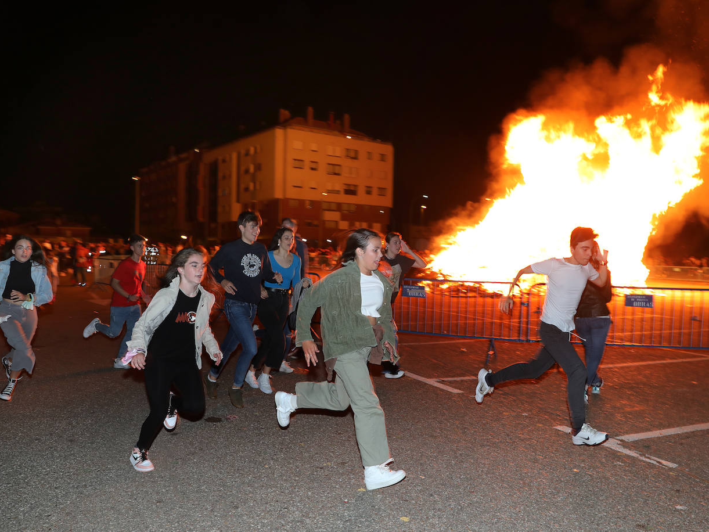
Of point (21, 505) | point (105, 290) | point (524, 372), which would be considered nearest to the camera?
point (21, 505)

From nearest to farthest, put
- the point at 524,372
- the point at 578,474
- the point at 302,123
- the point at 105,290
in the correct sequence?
the point at 578,474, the point at 524,372, the point at 105,290, the point at 302,123

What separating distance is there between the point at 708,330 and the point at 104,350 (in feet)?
45.4

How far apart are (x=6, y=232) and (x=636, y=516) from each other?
5404 centimetres

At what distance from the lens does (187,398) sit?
4.38 m

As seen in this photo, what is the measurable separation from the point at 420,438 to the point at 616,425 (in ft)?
6.77

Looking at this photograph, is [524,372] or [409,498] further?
[524,372]

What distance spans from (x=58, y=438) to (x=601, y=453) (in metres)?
4.61

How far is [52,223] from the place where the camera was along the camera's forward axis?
76.8m

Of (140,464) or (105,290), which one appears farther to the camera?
(105,290)

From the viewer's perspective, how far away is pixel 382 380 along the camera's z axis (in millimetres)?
7237

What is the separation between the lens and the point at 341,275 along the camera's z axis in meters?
4.25

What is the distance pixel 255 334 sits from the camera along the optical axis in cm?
700

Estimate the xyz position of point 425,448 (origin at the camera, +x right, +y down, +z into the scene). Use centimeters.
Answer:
(60, 155, 477)

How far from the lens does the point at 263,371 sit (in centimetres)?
657

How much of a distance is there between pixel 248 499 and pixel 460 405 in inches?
120

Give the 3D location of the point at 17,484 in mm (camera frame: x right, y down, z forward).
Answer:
(-2322, 1504, 3856)

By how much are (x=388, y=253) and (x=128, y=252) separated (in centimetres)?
3008

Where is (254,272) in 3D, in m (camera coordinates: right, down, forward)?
(-1.09, 0.07, 6.10)

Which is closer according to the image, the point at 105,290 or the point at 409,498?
the point at 409,498

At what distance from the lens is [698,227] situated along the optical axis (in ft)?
187

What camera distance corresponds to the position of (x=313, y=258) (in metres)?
30.3

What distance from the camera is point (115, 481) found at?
3.97 metres
